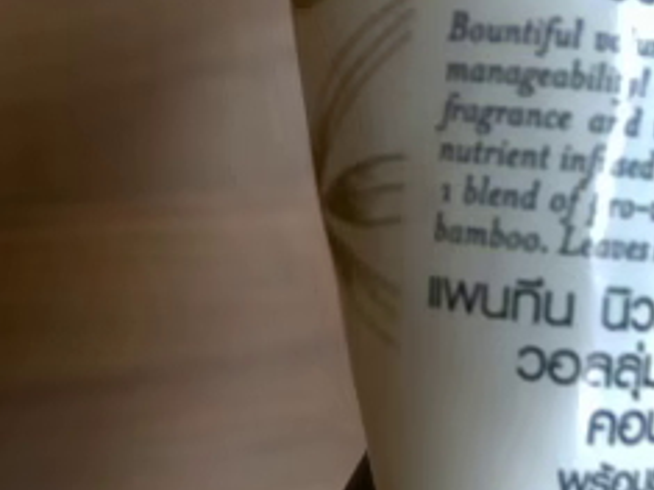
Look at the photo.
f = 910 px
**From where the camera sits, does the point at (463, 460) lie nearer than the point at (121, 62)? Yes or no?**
yes

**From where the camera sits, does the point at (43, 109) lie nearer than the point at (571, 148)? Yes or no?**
no

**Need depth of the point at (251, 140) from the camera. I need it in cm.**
44.0

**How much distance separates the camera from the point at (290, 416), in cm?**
45.4

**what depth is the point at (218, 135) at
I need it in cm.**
43.7

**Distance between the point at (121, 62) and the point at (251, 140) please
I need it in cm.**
6.8

